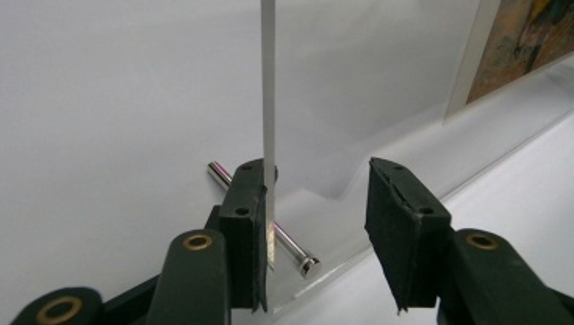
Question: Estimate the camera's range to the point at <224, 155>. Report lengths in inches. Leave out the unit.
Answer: 6.4

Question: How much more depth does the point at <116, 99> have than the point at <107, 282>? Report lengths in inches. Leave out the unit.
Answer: 2.1

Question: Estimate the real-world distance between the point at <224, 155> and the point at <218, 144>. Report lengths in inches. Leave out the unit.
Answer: 0.3

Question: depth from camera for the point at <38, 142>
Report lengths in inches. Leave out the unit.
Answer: 5.7

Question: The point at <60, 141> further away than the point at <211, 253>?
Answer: Yes

